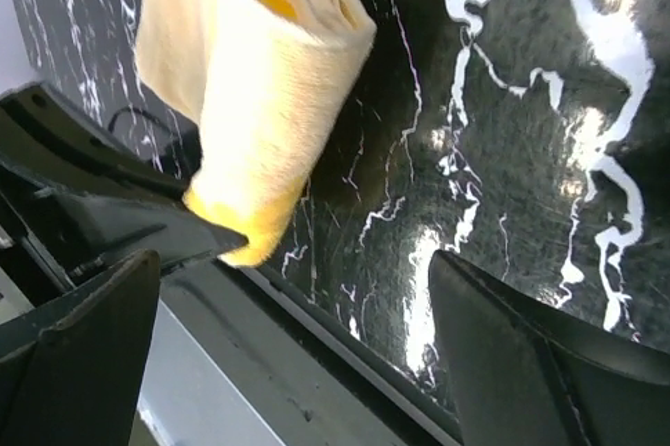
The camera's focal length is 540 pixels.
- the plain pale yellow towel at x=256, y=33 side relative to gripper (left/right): left
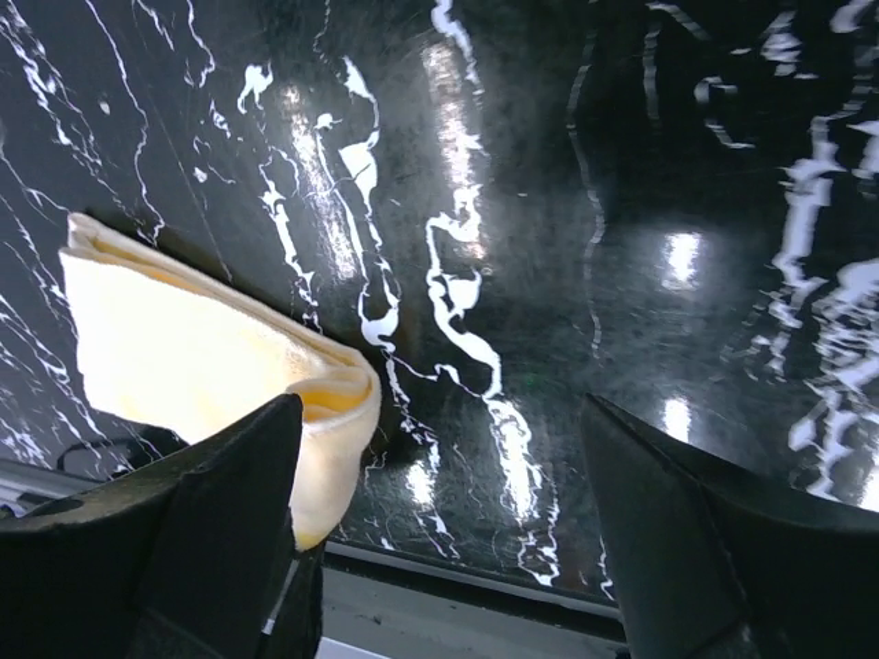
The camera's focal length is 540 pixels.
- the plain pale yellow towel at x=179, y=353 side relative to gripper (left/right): left
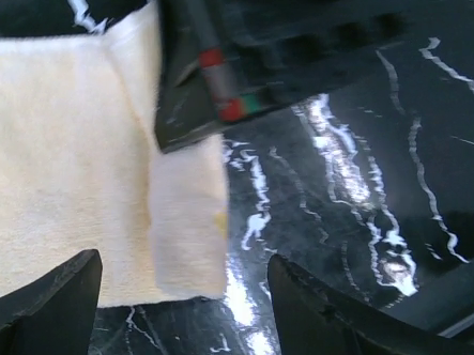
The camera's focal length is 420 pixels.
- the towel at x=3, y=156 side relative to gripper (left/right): left
